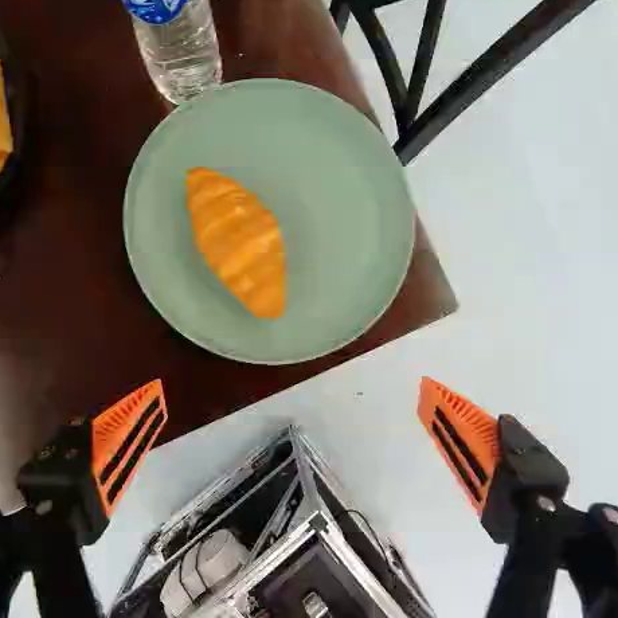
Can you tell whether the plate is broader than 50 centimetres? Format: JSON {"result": false}
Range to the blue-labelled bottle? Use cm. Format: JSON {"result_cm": 23.6}
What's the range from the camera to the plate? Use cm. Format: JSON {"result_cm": 29.3}
